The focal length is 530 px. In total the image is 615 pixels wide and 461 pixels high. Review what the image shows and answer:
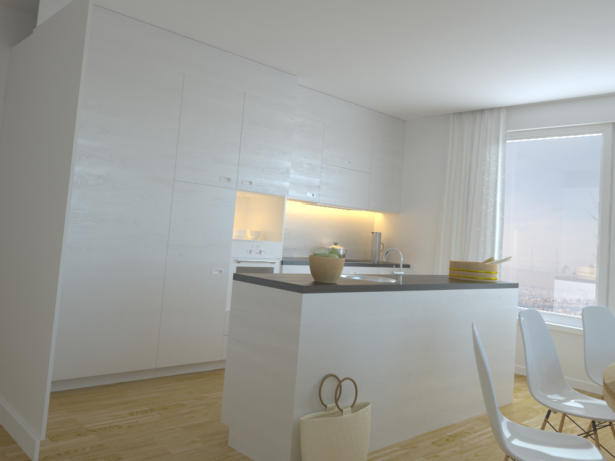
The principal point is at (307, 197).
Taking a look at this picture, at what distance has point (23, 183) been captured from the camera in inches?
128

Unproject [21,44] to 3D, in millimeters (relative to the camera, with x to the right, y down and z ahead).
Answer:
(-1995, -1068, 3713)

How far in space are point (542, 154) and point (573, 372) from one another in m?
2.11

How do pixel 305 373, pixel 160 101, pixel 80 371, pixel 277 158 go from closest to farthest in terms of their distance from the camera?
pixel 305 373, pixel 80 371, pixel 160 101, pixel 277 158

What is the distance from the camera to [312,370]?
8.90 ft

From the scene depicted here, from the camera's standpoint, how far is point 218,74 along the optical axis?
4.46 metres

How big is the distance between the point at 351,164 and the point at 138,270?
2.76m

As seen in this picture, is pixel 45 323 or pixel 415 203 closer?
pixel 45 323

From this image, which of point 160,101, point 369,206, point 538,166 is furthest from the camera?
point 369,206

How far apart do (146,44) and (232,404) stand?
2.65 m

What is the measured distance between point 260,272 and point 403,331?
186cm

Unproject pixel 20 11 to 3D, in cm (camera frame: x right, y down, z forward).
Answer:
(-214, -139, 397)

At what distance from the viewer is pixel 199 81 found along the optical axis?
4.33 m

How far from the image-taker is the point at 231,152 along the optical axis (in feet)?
14.9

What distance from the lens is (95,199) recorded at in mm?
3752

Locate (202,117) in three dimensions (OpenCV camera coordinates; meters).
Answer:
(-0.86, -0.65, 4.35)

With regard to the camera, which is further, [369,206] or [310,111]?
[369,206]

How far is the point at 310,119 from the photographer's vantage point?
17.9ft

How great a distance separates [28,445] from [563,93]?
16.3 feet

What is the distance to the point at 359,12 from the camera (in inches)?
139

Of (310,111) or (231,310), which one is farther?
(310,111)

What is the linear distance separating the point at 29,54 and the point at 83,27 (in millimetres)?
1030

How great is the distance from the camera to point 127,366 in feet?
12.8
